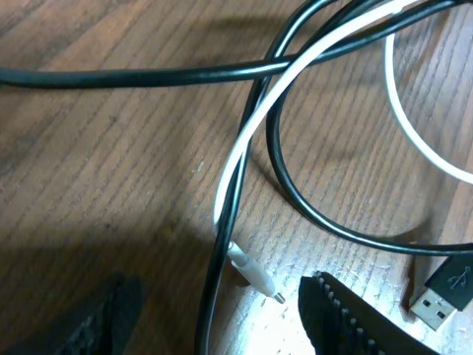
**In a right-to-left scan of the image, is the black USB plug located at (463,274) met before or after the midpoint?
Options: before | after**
before

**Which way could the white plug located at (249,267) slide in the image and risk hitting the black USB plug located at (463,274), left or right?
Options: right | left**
right

